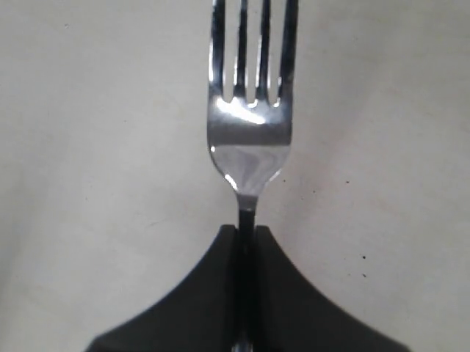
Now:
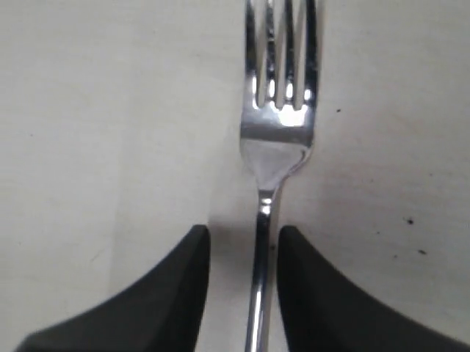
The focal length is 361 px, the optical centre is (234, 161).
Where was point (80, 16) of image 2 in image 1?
[198, 53]
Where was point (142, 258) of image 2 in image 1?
[192, 238]
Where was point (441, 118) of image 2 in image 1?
[403, 207]
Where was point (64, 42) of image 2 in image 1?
[179, 67]
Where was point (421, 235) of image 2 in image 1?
[371, 268]
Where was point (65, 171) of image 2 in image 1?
[149, 160]
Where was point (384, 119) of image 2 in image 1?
[374, 197]
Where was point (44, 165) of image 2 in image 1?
[132, 150]
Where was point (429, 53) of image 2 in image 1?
[410, 169]
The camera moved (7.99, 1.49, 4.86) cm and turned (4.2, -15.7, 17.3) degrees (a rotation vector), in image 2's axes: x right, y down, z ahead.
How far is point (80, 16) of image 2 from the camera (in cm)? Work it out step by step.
Match in image 1: (198, 53)
Lens distortion: small
Without the rotation = (198, 53) rotated by (-4.2, 15.7, -17.3) degrees = (270, 82)
Shift in x = 270 - 80 = 190 px
Pixels from centre = 270 - 234 = 36 px
Depth = (focal length · move right - pixels from centre · move ahead) / shift = (361 · 7.99 - 36 · 4.86) / 190 = (2884.39 - 174.96) / 190 = 2709.43 / 190 = 14.3 cm
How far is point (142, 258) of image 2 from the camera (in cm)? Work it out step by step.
Match in image 1: (192, 238)
Lens distortion: small
Without the rotation = (192, 238) rotated by (-4.2, 15.7, -17.3) degrees = (320, 261)
Shift in x = 320 - 142 = 178 px
Pixels from centre = 320 - 234 = 86 px
Depth = (focal length · move right - pixels from centre · move ahead) / shift = (361 · 7.99 - 86 · 4.86) / 178 = (2884.39 - 417.96) / 178 = 2466.43 / 178 = 13.9 cm
